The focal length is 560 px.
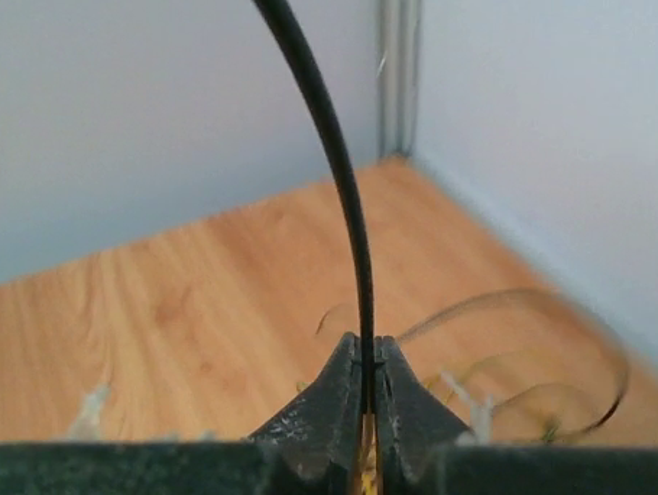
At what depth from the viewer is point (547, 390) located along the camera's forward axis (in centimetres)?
35.9

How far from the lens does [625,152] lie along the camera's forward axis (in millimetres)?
365

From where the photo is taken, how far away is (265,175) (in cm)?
59.6

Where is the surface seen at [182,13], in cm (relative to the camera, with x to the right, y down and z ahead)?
(-12.0, -19.3, 48.3)

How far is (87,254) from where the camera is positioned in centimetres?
55.3

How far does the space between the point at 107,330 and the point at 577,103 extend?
1.258ft

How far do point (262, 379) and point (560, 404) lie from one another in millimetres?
199

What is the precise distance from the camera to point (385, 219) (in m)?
0.515

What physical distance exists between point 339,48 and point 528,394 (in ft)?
1.228

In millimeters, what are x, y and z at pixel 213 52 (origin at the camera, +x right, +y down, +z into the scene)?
(-100, -170, 509)

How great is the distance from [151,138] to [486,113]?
302mm

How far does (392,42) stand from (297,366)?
13.68 inches

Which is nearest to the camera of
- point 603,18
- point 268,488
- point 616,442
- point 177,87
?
point 268,488

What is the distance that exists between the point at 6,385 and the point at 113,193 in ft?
0.662

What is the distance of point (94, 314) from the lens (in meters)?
0.447

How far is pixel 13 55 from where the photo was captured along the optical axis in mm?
448

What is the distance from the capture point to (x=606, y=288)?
0.414 meters

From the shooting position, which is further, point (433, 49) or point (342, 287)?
point (433, 49)

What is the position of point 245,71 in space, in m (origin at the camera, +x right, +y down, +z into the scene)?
(-0.076, -0.161, 0.531)

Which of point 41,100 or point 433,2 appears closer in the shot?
point 41,100

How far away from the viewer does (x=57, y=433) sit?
14.37 inches

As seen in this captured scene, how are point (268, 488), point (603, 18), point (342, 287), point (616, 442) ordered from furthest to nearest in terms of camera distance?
point (342, 287) → point (603, 18) → point (616, 442) → point (268, 488)

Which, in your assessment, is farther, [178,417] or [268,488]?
[178,417]
